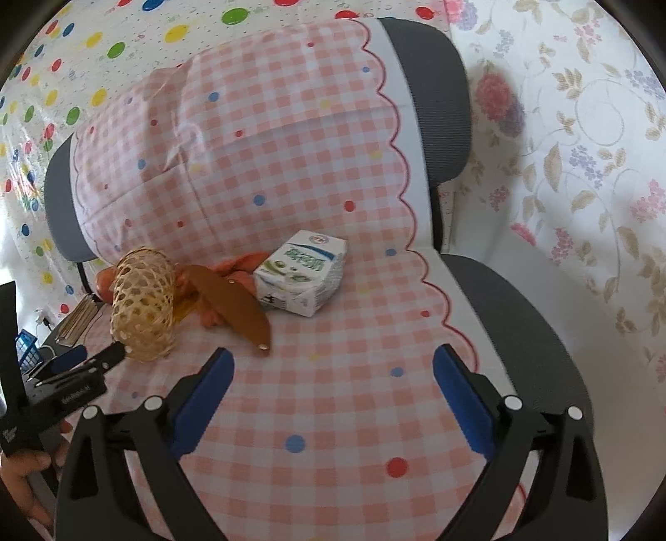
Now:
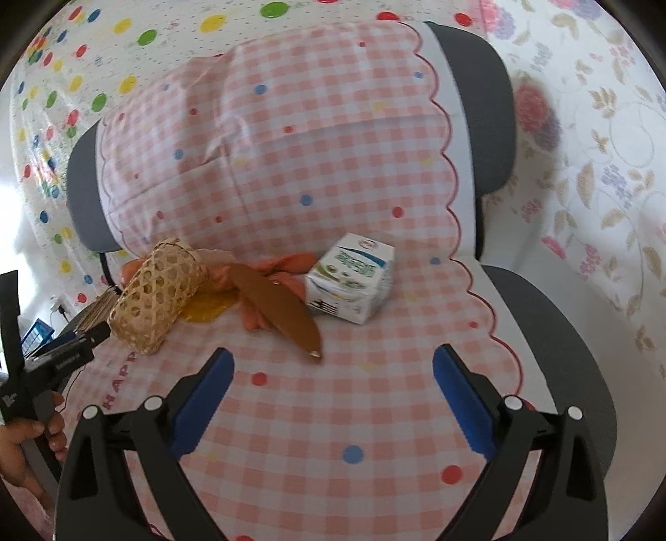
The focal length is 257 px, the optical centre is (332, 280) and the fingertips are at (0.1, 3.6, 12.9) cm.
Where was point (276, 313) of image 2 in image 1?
[231, 311]
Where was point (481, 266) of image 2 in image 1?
[440, 255]
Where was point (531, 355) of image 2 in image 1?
[489, 342]
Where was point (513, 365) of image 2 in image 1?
[467, 352]
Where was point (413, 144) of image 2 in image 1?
[361, 138]
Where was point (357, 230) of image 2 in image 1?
[310, 226]
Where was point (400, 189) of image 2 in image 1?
[350, 183]
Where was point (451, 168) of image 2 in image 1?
[401, 158]
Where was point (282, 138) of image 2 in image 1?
[233, 142]
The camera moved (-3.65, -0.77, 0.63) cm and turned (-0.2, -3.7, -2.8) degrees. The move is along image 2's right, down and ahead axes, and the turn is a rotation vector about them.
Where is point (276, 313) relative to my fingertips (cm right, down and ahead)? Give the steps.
Same point in image 1: (231, 311)
Lens distortion: too large to triangulate
Estimated depth ≈ 24.9 cm
Right of the camera = (x - centre x) × depth / focal length = (276 - 332) × 24.9 / 257 = -5.4 cm
Down from the camera = (y - centre y) × depth / focal length = (313 - 280) × 24.9 / 257 = 3.2 cm
From the fingertips = (right, down, depth) - fingertips = (-5.4, 3.2, 24.9) - (0.1, 3.6, 12.9) = (-5.5, -0.4, 12.0) cm
Would the fingertips close on that exact spot? no
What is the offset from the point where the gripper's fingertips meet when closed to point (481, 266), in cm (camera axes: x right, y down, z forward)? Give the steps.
Same point in image 1: (440, 255)
Lens distortion: too large to triangulate
Estimated depth ≈ 30.1 cm
Right of the camera ≈ 19.9 cm
Down from the camera ≈ -1.9 cm
From the fingertips = (right, down, depth) - fingertips = (19.9, -1.9, 30.1) - (0.1, 3.6, 12.9) = (19.8, -5.5, 17.2) cm
Would the fingertips close on that exact spot? no
